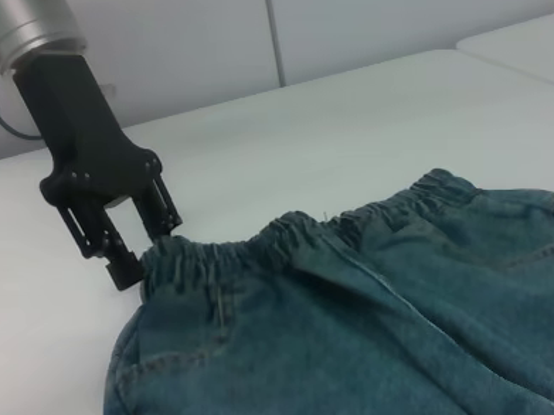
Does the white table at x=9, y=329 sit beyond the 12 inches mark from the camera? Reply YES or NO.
YES
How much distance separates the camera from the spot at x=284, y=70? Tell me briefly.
It's 37.3 inches away.
